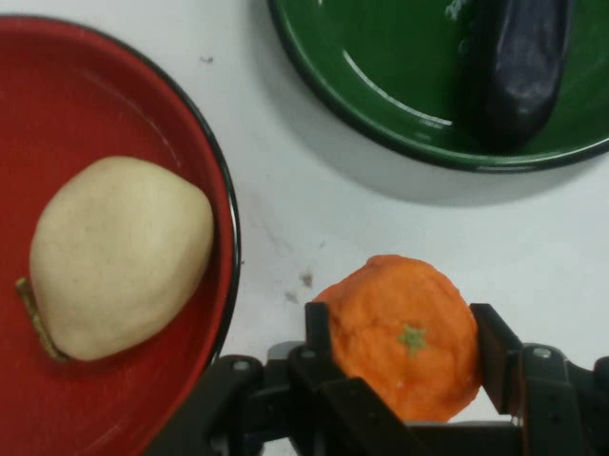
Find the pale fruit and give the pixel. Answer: (x=119, y=257)
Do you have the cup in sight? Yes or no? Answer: No.
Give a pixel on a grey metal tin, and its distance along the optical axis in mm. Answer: I can't answer that: there isn't a grey metal tin in the photo.
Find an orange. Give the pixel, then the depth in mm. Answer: (x=404, y=349), 159 mm
